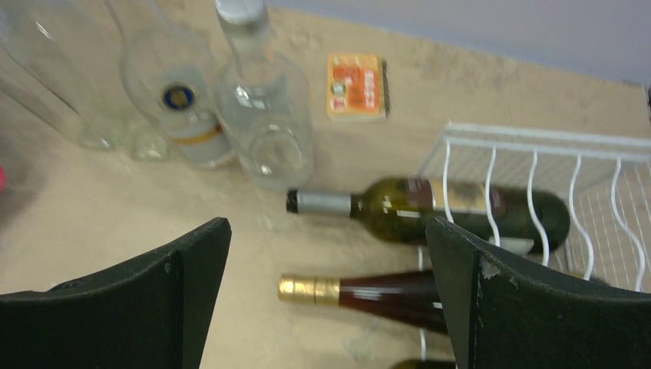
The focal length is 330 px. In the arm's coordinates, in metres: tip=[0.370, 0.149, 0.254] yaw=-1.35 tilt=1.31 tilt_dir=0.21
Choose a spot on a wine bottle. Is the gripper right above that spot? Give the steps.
Wine bottle: pixel (391, 207)
Where the gripper would land: (323, 287)
Gap right in the image ≈ 0.068 m
Gap up in the image ≈ 0.074 m
Image right, in the arm's axes = (cos(yaw), sin(yaw)) = (cos(-1.35), sin(-1.35)) = (0.219, -0.976)
Image up, in the arm's axes = (-sin(yaw), cos(yaw)) = (0.976, 0.219)
Move = gap right × image right + gap up × image up = 0.068 × (0.219, -0.976) + 0.074 × (0.976, 0.219) = (0.087, -0.050) m
Goal = tip + move = (0.370, 0.149) + (0.087, -0.050) = (0.457, 0.099) m
Length of the move = √(0.087² + (-0.050)²) = 0.100 m
Lined up (within 0.02 m)? 0.100 ≥ 0.02, so no
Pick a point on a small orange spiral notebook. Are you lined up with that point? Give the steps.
Small orange spiral notebook: pixel (358, 88)
Where the gripper would land: (323, 287)
Gap right in the image ≈ 0.046 m
Gap up in the image ≈ 0.273 m
Image right, in the arm's axes = (cos(yaw), sin(yaw)) = (cos(-1.35), sin(-1.35)) = (0.219, -0.976)
Image up, in the arm's axes = (-sin(yaw), cos(yaw)) = (0.976, 0.219)
Move = gap right × image right + gap up × image up = 0.046 × (0.219, -0.976) + 0.273 × (0.976, 0.219) = (0.277, 0.015) m
Goal = tip + move = (0.370, 0.149) + (0.277, 0.015) = (0.647, 0.164) m
Length of the move = √(0.277² + 0.015²) = 0.277 m
Lined up (within 0.02 m)? 0.277 ≥ 0.02, so no
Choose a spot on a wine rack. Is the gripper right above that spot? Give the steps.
Wine rack: pixel (589, 167)
Where the gripper would land: (323, 287)
Gap right in the image ≈ 0.262 m
Gap up in the image ≈ 0.106 m
Image right, in the arm's axes = (cos(yaw), sin(yaw)) = (cos(-1.35), sin(-1.35)) = (0.219, -0.976)
Image up, in the arm's axes = (-sin(yaw), cos(yaw)) = (0.976, 0.219)
Move = gap right × image right + gap up × image up = 0.262 × (0.219, -0.976) + 0.106 × (0.976, 0.219) = (0.161, -0.232) m
Goal = tip + move = (0.370, 0.149) + (0.161, -0.232) = (0.531, -0.083) m
Length of the move = √(0.161² + (-0.232)²) = 0.282 m
Lined up (within 0.02 m)? 0.282 ≥ 0.02, so no
